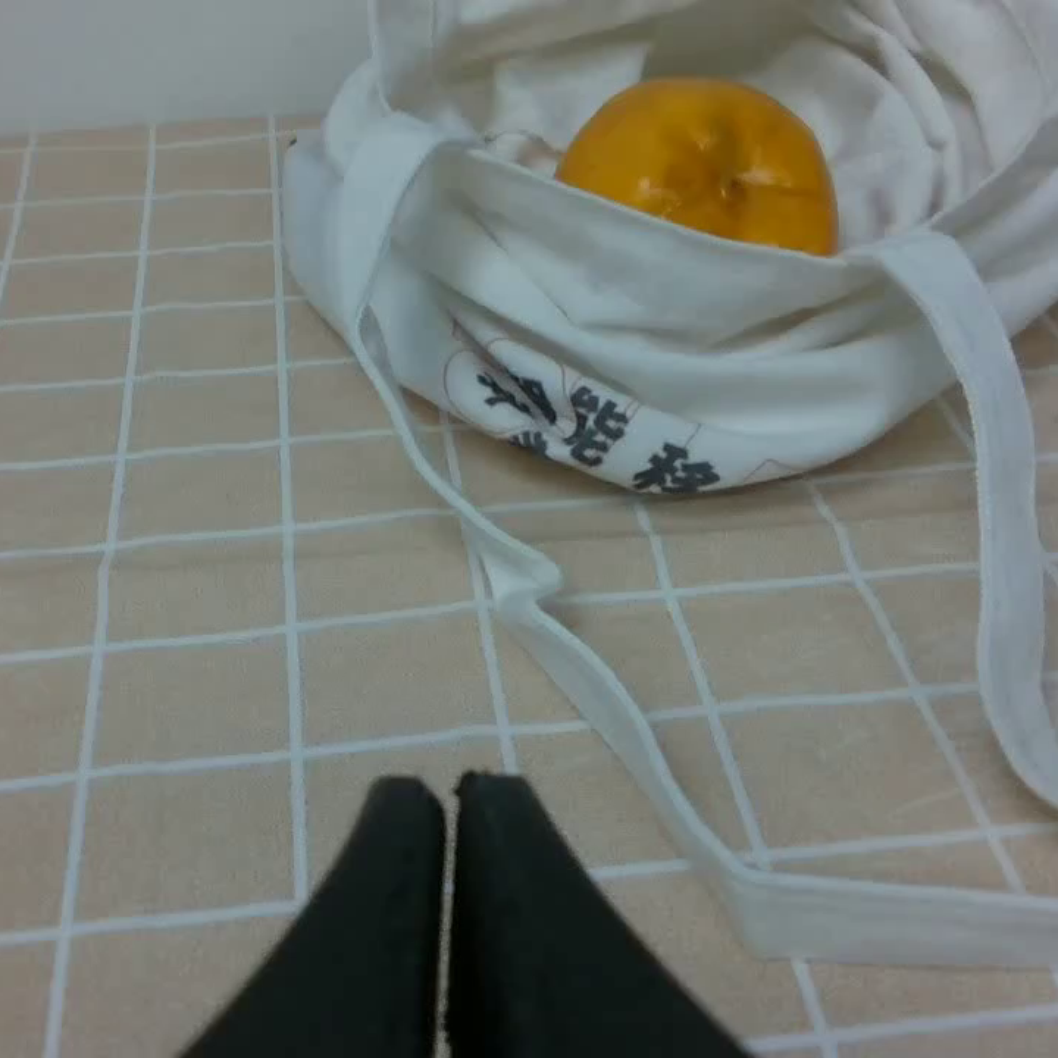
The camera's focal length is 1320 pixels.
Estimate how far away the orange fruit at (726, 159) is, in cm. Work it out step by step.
Actual size ≈ 6.9 cm
Endpoints: (593, 117), (834, 194)
Size in the image = √((834 - 593)² + (194 - 117)²) = 253 px
Distance from the camera = focal length × actual size / size in the image = 1320 × 6.9 / 253 = 36.0 cm
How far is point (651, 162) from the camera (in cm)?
34.9
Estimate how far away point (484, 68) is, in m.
0.41
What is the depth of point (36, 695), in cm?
31.0
